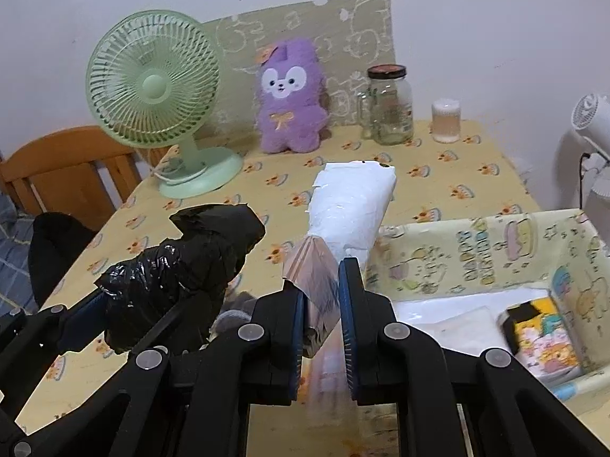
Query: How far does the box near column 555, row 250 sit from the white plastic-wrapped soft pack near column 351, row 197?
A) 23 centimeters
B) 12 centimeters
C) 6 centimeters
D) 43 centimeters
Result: A
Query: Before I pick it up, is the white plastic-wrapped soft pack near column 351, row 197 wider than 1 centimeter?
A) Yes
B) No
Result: A
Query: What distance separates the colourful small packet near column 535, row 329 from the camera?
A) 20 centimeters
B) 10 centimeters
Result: A
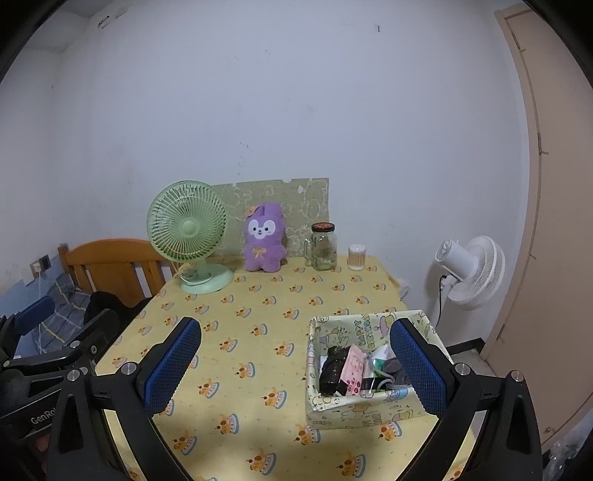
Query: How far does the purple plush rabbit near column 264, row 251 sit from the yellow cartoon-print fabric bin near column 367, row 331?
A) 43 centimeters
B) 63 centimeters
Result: A
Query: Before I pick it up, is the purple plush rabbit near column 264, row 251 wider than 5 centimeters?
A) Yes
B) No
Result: A
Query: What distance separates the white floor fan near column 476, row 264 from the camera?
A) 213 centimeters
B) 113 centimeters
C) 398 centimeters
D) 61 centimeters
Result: D
